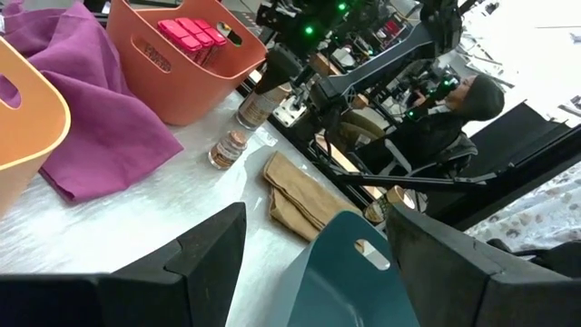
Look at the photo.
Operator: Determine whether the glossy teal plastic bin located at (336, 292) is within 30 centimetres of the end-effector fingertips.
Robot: nope
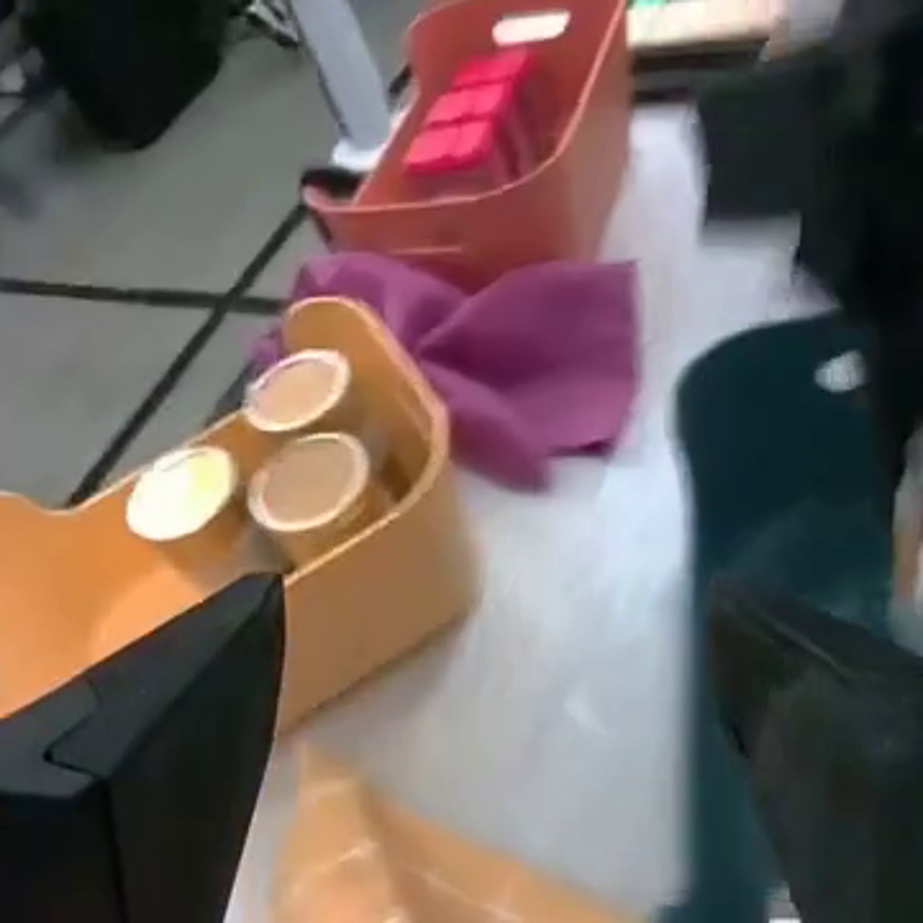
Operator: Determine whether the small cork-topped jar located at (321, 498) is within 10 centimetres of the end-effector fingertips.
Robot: nope
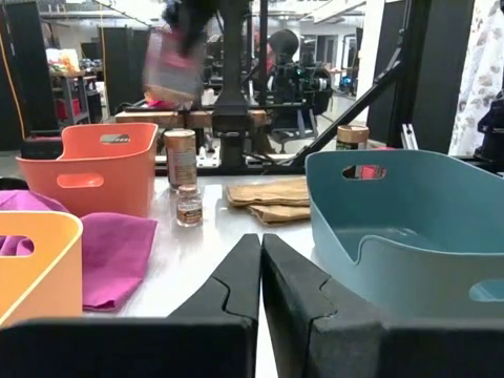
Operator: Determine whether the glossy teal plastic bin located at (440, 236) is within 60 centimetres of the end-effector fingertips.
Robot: yep
